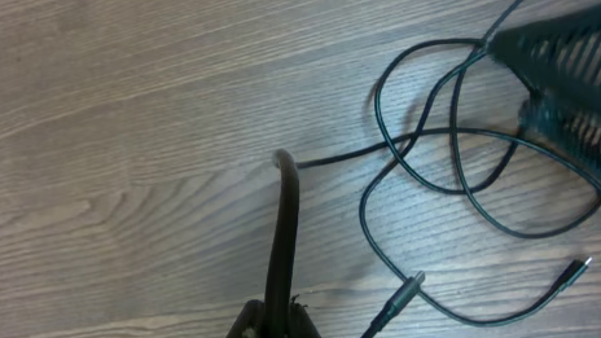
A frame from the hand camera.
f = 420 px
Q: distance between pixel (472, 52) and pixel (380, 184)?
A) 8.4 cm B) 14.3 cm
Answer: B
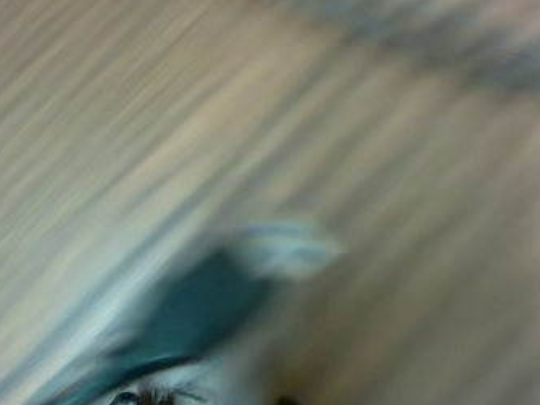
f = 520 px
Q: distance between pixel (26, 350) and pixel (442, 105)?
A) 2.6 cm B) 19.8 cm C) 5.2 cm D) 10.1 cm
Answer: D
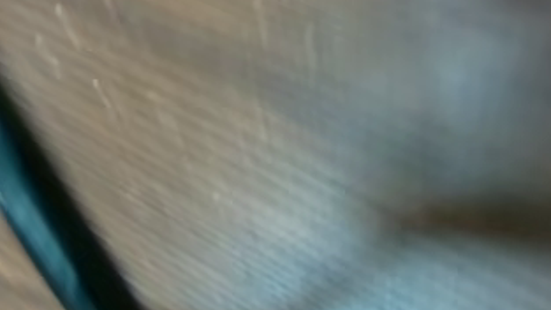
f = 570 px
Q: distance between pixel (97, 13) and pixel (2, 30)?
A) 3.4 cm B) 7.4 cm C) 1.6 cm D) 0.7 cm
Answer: A
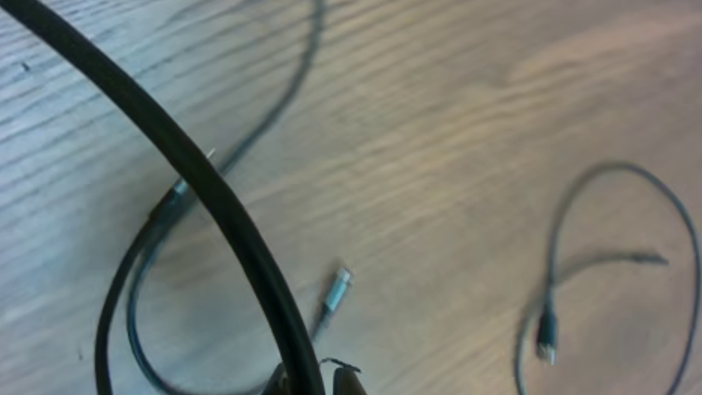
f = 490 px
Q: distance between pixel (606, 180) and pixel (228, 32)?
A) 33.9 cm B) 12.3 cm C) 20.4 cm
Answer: A
